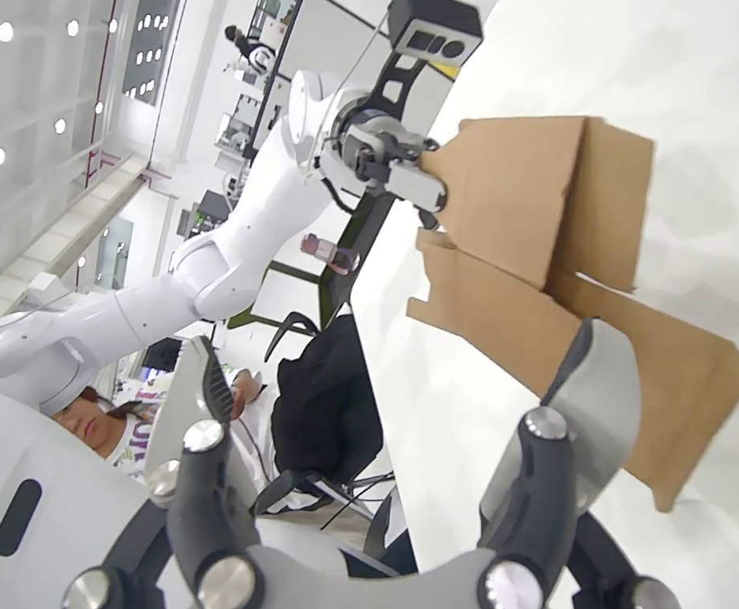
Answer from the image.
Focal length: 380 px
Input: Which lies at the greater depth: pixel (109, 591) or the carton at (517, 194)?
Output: The farther one is the carton at (517, 194).
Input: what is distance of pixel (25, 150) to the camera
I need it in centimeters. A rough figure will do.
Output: I'd say 512 centimeters.
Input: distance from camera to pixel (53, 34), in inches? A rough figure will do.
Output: 193 inches.
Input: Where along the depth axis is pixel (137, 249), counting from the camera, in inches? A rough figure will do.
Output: 234 inches from the camera.
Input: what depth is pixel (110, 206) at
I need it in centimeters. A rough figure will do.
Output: Depth: 599 centimeters.
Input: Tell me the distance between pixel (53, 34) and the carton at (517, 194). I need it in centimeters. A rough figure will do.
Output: Best guess: 724 centimeters.
